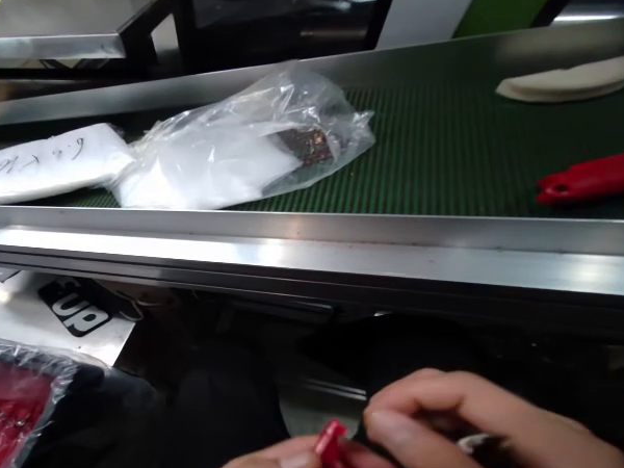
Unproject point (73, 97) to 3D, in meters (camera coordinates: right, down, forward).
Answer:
(-0.387, -0.304, 0.526)

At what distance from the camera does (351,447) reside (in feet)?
0.492

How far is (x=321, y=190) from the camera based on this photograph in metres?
0.360

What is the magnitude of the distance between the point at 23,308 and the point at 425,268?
643mm

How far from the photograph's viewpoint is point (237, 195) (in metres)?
0.335

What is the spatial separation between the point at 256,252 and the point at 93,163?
26.4 centimetres

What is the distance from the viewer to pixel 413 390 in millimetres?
146

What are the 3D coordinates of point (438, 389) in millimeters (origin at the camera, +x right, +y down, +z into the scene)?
(51, 84, 144)

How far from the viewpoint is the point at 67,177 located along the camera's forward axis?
0.345 metres

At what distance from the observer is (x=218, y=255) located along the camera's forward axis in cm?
26.7

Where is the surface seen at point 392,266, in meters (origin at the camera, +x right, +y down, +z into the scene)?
(0.056, 0.033, 0.276)

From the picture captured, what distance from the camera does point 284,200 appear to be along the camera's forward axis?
347mm

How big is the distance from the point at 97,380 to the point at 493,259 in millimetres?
398

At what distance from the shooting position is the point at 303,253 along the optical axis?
0.281 metres

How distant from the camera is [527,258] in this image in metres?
0.279
